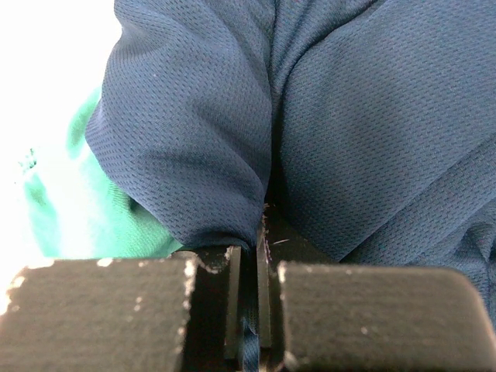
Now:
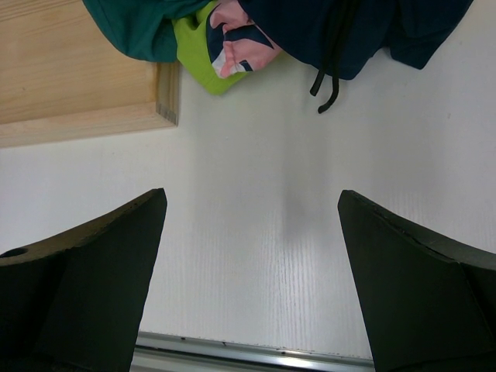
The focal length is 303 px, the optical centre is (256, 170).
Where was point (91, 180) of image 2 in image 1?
out of view
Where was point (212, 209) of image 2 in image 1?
out of view
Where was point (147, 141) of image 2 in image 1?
out of view
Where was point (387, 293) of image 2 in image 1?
on the gripper
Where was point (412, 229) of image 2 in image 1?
on the gripper
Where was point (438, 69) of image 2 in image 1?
out of view
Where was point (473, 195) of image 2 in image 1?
out of view
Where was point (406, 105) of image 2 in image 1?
out of view
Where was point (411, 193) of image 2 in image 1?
out of view
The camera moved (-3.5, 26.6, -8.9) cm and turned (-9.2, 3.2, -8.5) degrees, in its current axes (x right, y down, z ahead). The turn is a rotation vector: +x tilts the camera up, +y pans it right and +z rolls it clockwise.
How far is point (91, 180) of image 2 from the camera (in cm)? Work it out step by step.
Same point in image 1: out of view, so can't triangulate
Estimated depth ≈ 43.2 cm
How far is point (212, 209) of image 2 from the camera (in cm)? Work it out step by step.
Same point in image 1: out of view, so can't triangulate
Estimated depth ≈ 37.3 cm
